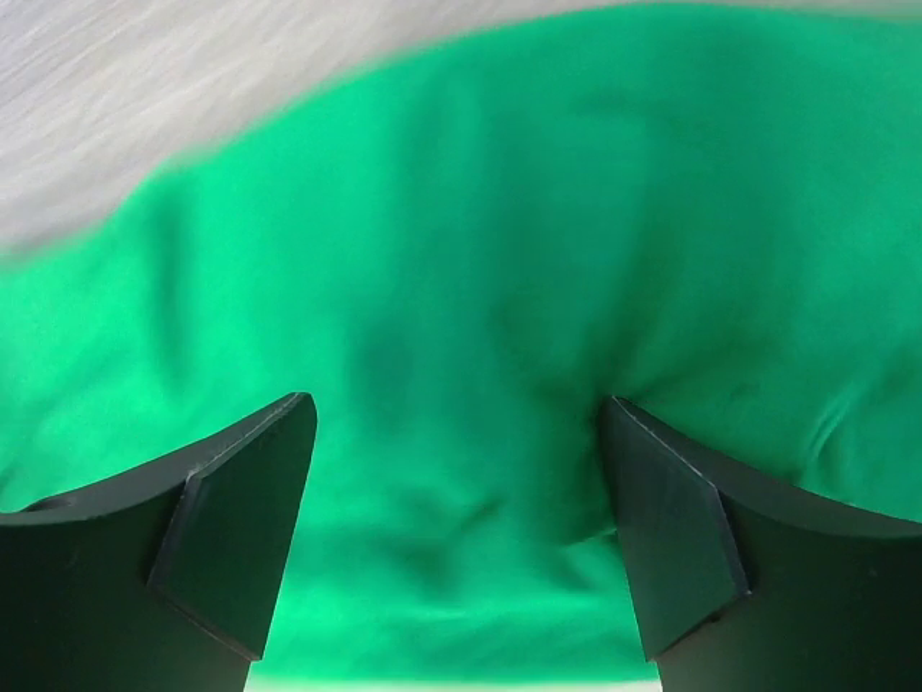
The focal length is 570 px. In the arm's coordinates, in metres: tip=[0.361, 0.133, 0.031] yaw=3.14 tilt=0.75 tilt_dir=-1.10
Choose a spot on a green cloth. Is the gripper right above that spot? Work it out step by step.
Green cloth: pixel (654, 205)
Going straight down, the gripper lands at: (459, 408)
Error right in the image ~ 0.047 m
Error up in the image ~ 0.054 m
Image right, in the arm's axes = (cos(yaw), sin(yaw)) = (cos(3.14), sin(3.14)) = (-1.000, 0.002)
Image up, in the arm's axes = (-sin(yaw), cos(yaw)) = (-0.002, -1.000)
Move = error right * image right + error up * image up = 0.047 * (-1.000, 0.002) + 0.054 * (-0.002, -1.000) = (-0.047, -0.054) m
Target = tip + move = (0.361, 0.133) + (-0.047, -0.054) = (0.314, 0.079) m
Length of the move = sqrt((-0.047)**2 + (-0.054)**2) = 0.072 m
Lined up (within 0.02 m)? 0.072 >= 0.02, so no
